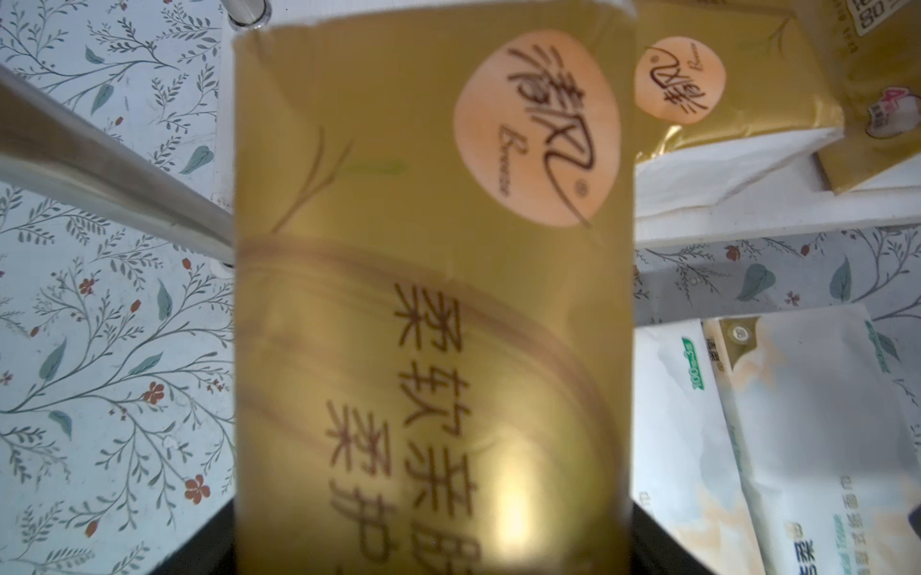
If you want to line up with the chrome leg @ (125, 184), is it a left or a right move?
Left.
In the robot's wrist image, does the tool tip move up or down to aim at the chrome leg @ (125, 184)?
Up.
From the camera, how far is the chrome leg @ (125, 184)?
4.6 in.
